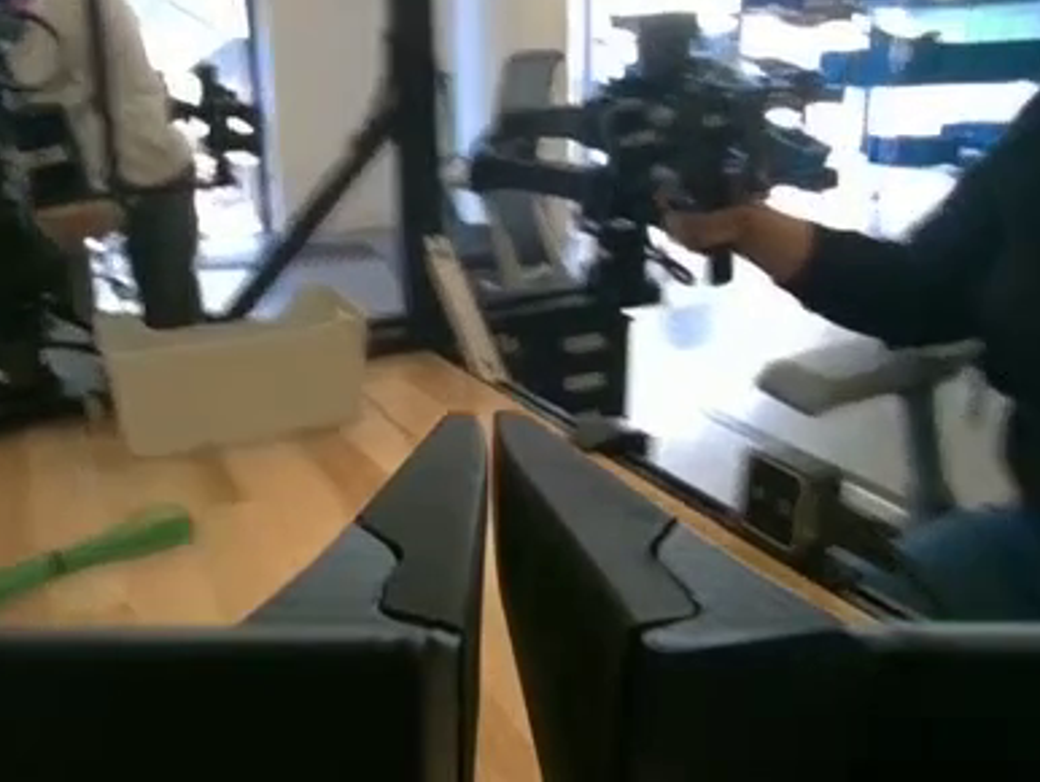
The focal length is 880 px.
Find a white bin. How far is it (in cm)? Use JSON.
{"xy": [238, 381], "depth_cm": 63.3}
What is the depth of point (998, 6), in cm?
390.2
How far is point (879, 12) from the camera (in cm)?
398.9
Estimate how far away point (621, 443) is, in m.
0.608
